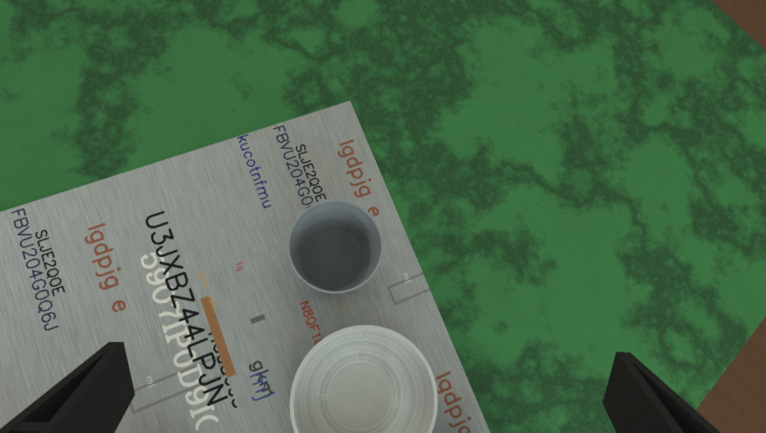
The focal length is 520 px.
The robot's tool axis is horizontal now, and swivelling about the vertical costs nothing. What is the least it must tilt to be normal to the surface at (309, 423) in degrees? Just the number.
38

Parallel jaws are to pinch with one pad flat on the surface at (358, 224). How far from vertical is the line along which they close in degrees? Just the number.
83

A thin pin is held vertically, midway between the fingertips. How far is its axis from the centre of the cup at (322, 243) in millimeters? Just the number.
67

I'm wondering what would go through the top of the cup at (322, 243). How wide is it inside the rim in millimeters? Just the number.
60

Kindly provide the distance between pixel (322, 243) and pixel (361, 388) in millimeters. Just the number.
110

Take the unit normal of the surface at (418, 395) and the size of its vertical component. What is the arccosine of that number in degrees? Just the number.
54

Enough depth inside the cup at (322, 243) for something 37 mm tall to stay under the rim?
yes

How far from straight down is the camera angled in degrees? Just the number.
15

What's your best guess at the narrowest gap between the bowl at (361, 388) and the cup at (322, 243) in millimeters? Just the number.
23

